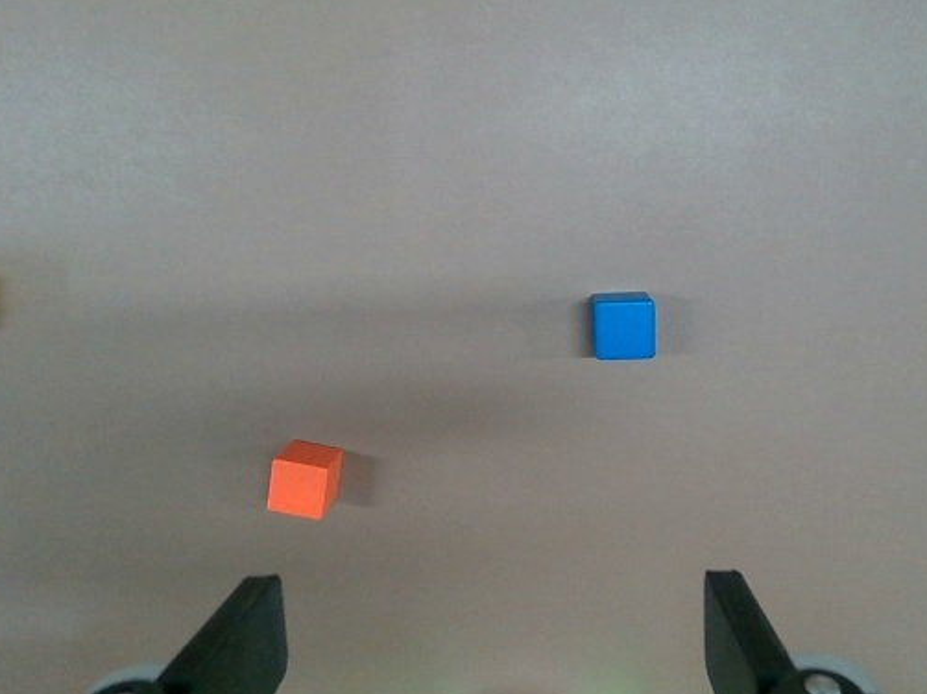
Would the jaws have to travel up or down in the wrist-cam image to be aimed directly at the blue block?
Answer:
Shift up, then it points at the blue block.
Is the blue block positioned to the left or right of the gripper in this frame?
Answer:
Right, as far as I can tell.
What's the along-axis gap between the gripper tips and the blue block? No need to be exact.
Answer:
About 17 in, forward only.
